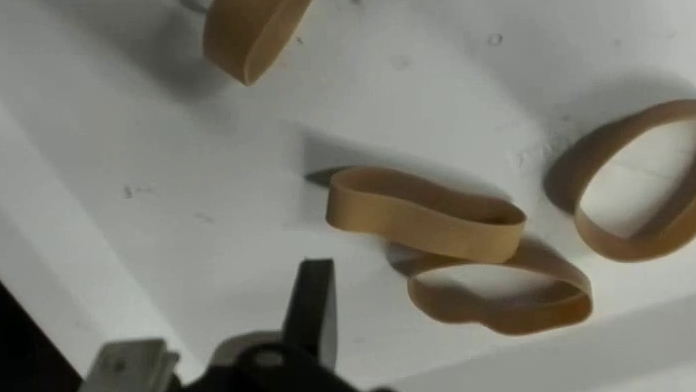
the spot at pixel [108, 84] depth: 0.216 metres
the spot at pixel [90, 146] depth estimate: 0.227 metres
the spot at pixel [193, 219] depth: 0.232 metres
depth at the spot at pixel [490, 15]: 0.184 metres
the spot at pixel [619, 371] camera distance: 0.223 metres
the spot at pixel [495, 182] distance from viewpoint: 0.204 metres
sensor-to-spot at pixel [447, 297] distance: 0.224 metres
